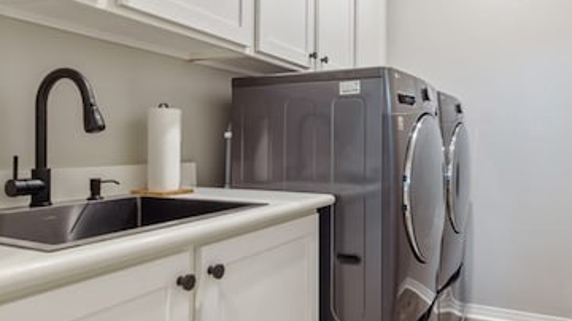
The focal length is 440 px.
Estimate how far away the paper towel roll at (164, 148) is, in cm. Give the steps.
Edges: (163, 103), (163, 193)
Real size ~ 31.0 cm
Apparent size = 193 - 103 = 90 px
Depth = focal length * real size / apparent size = 440 * 31.0 / 90 = 151.6 cm
